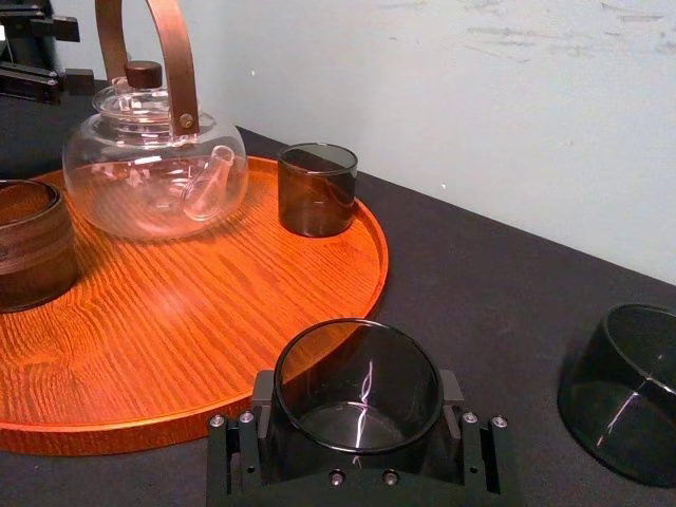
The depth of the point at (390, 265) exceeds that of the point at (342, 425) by 14.5 centimetres.
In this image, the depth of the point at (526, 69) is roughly 36.2 centimetres.
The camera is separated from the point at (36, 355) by 23.0 centimetres.
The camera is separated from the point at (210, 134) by 32.1 centimetres.
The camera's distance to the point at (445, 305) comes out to 30.0 centimetres.
